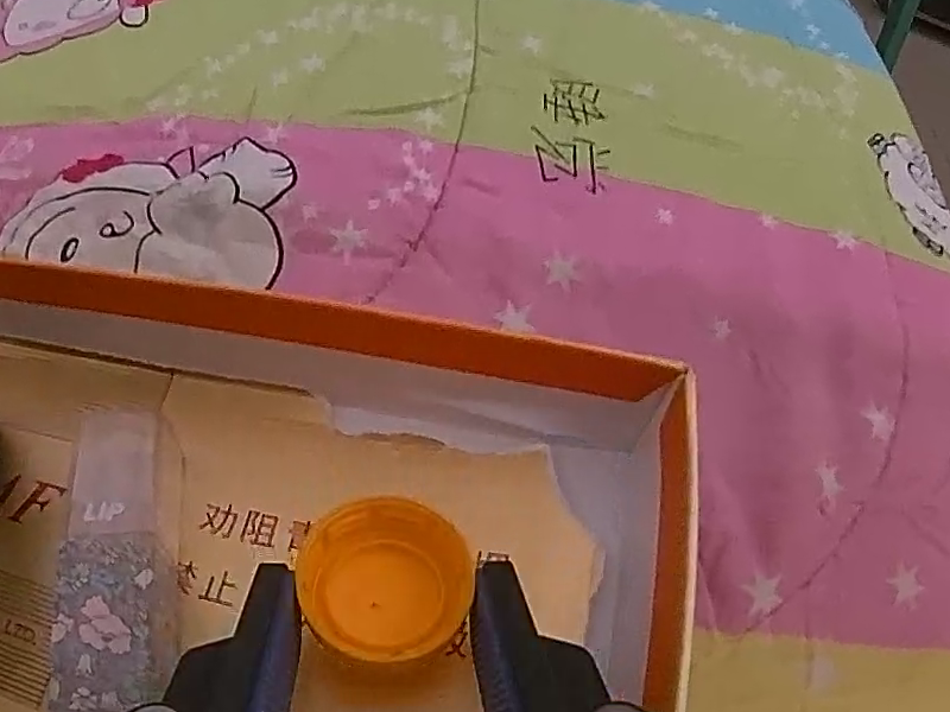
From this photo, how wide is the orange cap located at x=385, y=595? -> around 2.9 centimetres
